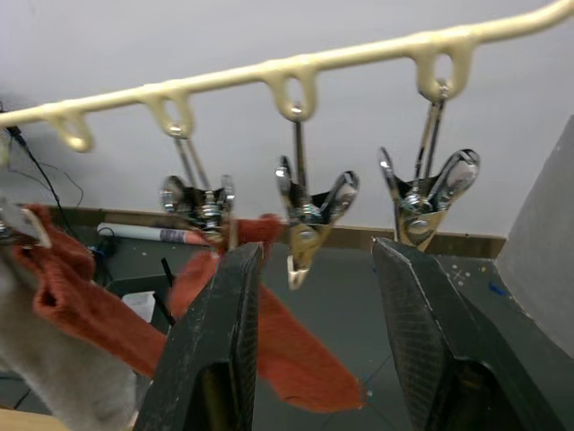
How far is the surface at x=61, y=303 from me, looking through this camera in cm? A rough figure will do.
17 cm

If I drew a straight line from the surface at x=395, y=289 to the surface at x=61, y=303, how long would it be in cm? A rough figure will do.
16 cm

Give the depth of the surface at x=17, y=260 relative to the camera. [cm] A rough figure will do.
18 cm

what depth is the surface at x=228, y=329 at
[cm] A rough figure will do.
7 cm

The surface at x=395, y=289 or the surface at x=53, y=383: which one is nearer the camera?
the surface at x=395, y=289

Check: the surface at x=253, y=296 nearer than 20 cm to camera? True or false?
true

